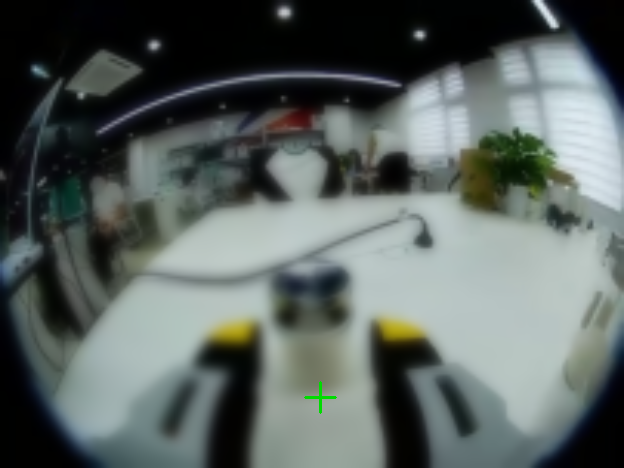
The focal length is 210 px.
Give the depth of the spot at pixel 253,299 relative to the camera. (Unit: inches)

8.7 inches

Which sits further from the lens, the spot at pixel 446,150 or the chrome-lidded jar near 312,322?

The spot at pixel 446,150

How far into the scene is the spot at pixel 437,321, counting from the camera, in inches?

6.5 inches

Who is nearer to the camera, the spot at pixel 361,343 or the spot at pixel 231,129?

The spot at pixel 361,343

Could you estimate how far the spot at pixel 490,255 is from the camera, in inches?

11.0 inches

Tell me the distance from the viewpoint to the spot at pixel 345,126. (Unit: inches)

180.4 inches

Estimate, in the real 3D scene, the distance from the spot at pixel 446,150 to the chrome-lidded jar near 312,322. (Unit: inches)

140.1 inches

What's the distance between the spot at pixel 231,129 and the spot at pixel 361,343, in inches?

206.4 inches

